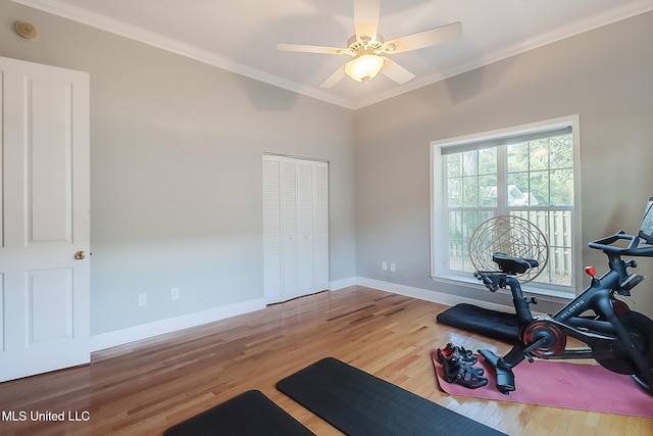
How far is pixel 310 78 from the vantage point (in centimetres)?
380

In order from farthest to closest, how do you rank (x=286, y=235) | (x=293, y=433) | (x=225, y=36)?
1. (x=286, y=235)
2. (x=225, y=36)
3. (x=293, y=433)

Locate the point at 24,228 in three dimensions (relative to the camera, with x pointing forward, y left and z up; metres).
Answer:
(2.21, 2.21, -0.07)

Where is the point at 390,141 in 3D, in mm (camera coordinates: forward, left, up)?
(4336, -915, 1098)

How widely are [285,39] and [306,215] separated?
218 cm

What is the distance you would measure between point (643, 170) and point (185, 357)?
162 inches

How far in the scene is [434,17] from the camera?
2.61 m

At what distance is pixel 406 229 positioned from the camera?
417 centimetres

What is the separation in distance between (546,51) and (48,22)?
444cm

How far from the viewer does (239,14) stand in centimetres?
259

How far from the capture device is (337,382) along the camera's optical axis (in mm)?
2104

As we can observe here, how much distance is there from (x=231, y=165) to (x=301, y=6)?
5.73 feet

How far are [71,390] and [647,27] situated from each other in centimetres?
520

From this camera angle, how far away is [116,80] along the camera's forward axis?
274 centimetres

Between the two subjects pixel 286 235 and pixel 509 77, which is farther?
pixel 286 235

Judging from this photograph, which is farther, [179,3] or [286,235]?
[286,235]

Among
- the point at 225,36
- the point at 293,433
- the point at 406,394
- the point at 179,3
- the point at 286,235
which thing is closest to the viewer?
the point at 293,433

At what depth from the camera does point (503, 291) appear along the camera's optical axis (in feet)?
10.9

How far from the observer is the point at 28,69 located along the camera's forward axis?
2.20 meters

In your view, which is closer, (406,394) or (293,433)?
(293,433)

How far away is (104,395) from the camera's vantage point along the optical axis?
6.53 feet

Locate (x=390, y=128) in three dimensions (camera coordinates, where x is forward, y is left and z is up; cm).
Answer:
(433, -91, 129)

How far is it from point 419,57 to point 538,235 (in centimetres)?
227
